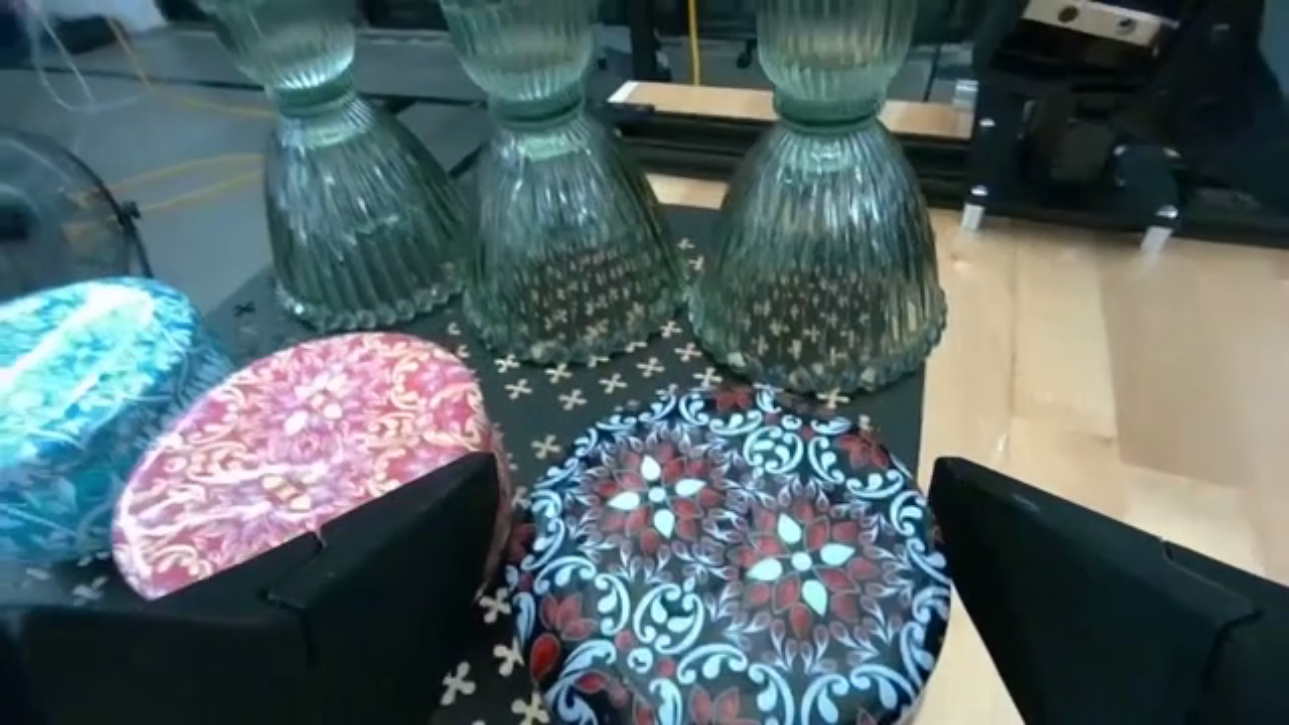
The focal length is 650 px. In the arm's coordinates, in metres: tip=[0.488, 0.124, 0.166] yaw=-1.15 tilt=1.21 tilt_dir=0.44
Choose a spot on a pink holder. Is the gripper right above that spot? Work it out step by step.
Pink holder: pixel (305, 454)
Spot straight below the gripper: (710, 483)
Offset right in the image ~ -0.070 m
Offset up in the image ~ 0.005 m
Image right, in the arm's axes = (cos(yaw), sin(yaw)) = (cos(-1.15), sin(-1.15)) = (0.408, -0.913)
Image up, in the arm's axes = (-sin(yaw), cos(yaw)) = (0.913, 0.408)
Move = offset right * image right + offset up * image up = -0.070 * (0.408, -0.913) + 0.005 * (0.913, 0.408) = (-0.024, 0.066) m
Target = tip + move = (0.488, 0.124) + (-0.024, 0.066) = (0.464, 0.190) m
Distance to move = sqrt((-0.024)**2 + 0.066**2) = 0.070 m
Lined up (within 0.02 m)? 0.070 >= 0.02, so no
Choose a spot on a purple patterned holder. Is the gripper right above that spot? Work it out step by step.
Purple patterned holder: pixel (736, 554)
Spot straight below the gripper: (710, 483)
Offset right in the image ~ 0.003 m
Offset up in the image ~ -0.018 m
Image right, in the arm's axes = (cos(yaw), sin(yaw)) = (cos(-1.15), sin(-1.15)) = (0.408, -0.913)
Image up, in the arm's axes = (-sin(yaw), cos(yaw)) = (0.913, 0.408)
Move = offset right * image right + offset up * image up = 0.003 * (0.408, -0.913) + (-0.018) * (0.913, 0.408) = (-0.015, -0.010) m
Target = tip + move = (0.488, 0.124) + (-0.015, -0.010) = (0.473, 0.114) m
Distance to move = sqrt((-0.015)**2 + (-0.010)**2) = 0.018 m
Lined up (within 0.02 m)? 0.018 < 0.02, so yes
